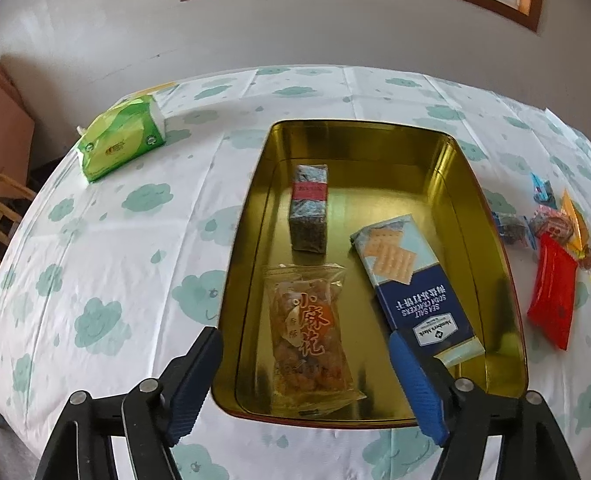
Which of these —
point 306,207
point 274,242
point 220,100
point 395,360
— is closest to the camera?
point 395,360

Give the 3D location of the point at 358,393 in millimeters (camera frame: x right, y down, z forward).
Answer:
(36, 88, 134)

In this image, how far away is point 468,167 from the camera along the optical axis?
0.185 m

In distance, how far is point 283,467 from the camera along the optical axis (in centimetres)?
12.1

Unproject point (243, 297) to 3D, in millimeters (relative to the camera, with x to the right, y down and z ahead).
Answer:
(-35, 38, 172)

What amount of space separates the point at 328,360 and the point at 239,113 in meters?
0.340

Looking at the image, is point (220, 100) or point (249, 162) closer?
point (249, 162)

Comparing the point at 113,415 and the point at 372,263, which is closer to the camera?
the point at 113,415

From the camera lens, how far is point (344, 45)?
2.929 ft

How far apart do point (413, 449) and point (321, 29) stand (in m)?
1.232

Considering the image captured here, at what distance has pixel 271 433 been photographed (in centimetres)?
13.5

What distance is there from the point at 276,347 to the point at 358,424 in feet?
0.225

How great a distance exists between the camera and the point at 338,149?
0.833 ft

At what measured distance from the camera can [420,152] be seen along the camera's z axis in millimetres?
239

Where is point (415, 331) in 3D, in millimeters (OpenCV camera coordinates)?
(74, 56, 148)

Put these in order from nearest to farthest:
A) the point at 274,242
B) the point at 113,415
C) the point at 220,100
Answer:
the point at 113,415 < the point at 274,242 < the point at 220,100

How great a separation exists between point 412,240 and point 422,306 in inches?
2.06

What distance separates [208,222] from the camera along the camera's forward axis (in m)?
0.236

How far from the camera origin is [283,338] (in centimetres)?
15.1

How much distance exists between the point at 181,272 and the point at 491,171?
0.351 meters

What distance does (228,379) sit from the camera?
14.0 centimetres

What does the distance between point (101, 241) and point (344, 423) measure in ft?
0.935
